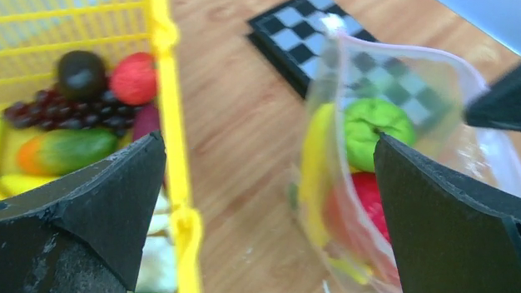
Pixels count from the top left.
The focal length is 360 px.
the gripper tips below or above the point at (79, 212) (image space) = Above.
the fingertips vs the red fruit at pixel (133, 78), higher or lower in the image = Lower.
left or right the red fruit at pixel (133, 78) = Left.
